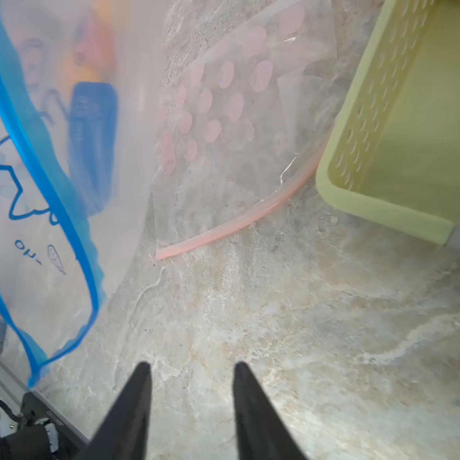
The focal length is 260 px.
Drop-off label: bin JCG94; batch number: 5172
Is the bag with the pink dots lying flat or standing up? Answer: The bag with the pink dots is lying flat on the surface.
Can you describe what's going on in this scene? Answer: A gripper with two dark fingers is over a marbled grey and beige surface. A see-through bag with blue edging and colourful things inside is on the left, a clear bag with pink dots lies near the top, and part of a yellow-green plastic basket is on the right.
how much further does the gripper need to advance to be level with the green basket at column 372, row 138
Report lengths in millimetres. Number only. Answer: 143
What planar nudge makes the fingers point straight at the green basket at column 372, row 138? Report lengths in millimetres. Number only. Count left and up as positive. Answer: (-134, 58)
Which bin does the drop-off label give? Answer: The drop-off label gives bin JCG94.
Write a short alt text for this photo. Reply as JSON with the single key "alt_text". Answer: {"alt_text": "Two clear plastic bags and a yellow-green basket on a marbled surface, with dark gripper fingers at the bottom edge"}
